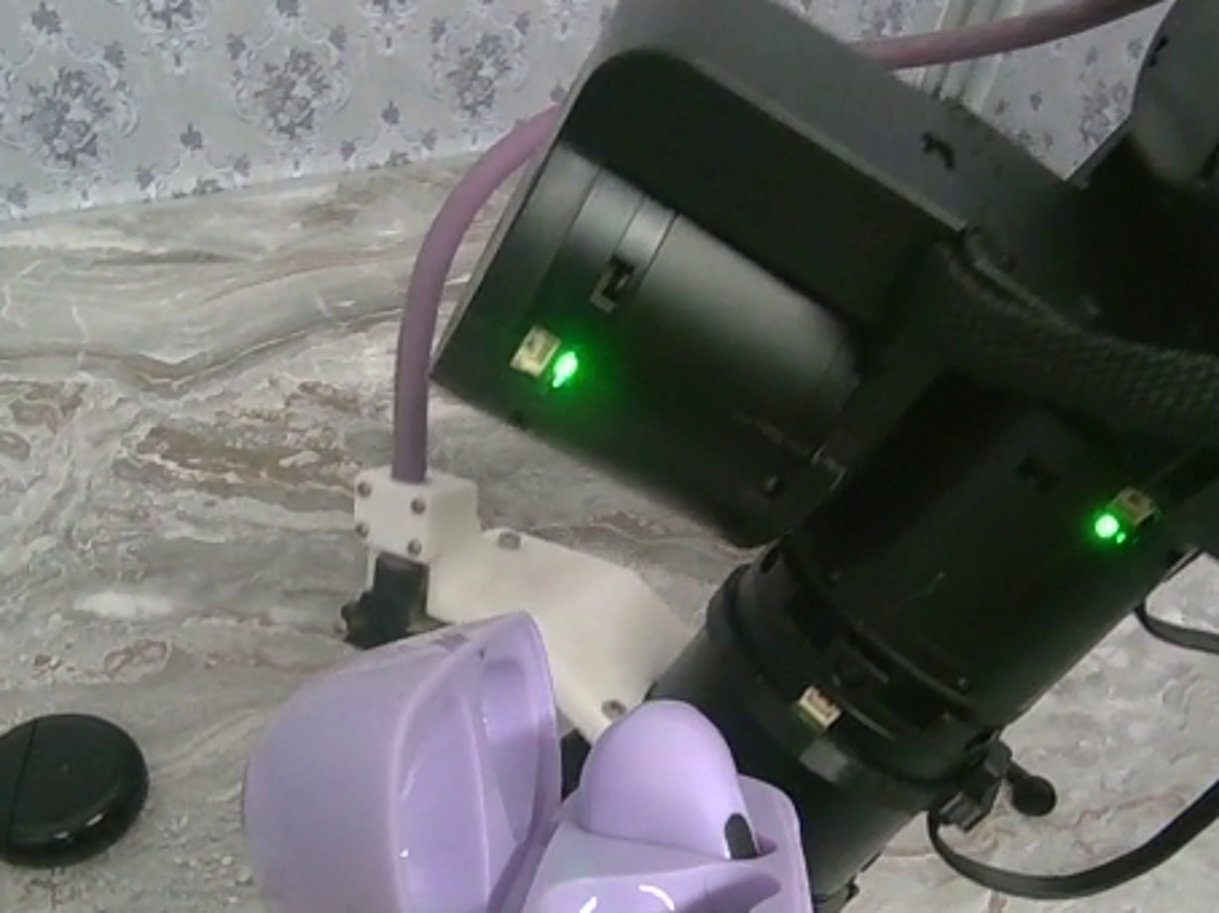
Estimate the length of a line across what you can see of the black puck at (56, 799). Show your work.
Physical size ≈ 4.7 cm
Edges: (56, 715), (56, 866)
Size in pixels = 866 - 715 = 151 px
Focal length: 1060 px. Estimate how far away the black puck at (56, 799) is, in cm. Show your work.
Distance from the camera = focal length · physical size / size in pixels = 1060 · 4.7 / 151 = 33.0 cm
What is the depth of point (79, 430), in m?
0.431
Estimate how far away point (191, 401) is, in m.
0.453
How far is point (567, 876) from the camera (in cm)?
7.2
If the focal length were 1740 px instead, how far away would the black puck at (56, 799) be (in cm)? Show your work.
Distance from the camera = focal length · physical size / size in pixels = 1740 · 4.7 / 151 = 54.2 cm
